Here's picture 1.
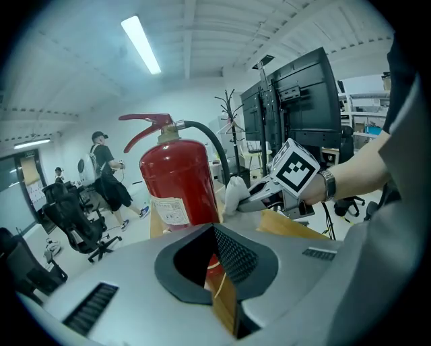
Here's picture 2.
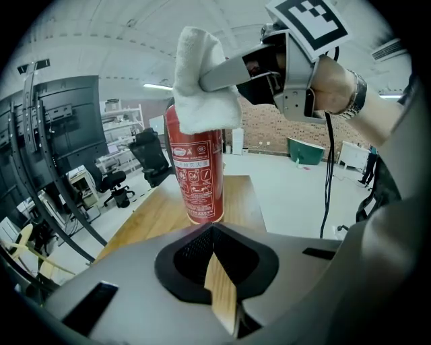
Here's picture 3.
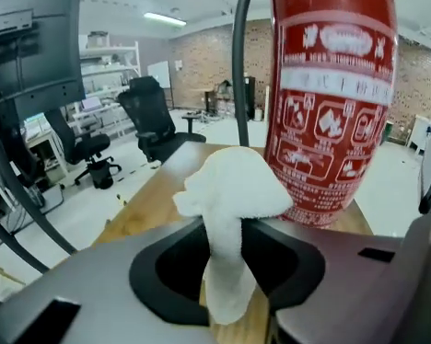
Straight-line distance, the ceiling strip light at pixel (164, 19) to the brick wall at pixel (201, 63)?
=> 1.55 m
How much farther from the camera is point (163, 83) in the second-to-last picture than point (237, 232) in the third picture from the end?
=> 2.52 m
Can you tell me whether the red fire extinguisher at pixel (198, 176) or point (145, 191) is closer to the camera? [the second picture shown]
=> the red fire extinguisher at pixel (198, 176)
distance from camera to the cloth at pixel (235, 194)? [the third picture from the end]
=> 0.22 m
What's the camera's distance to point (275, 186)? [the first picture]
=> 0.18 m
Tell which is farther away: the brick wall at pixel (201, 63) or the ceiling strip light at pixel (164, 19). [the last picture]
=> the brick wall
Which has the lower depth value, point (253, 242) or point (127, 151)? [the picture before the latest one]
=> point (253, 242)
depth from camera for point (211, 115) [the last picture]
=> 3.43 m
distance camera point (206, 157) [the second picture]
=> 0.20 m
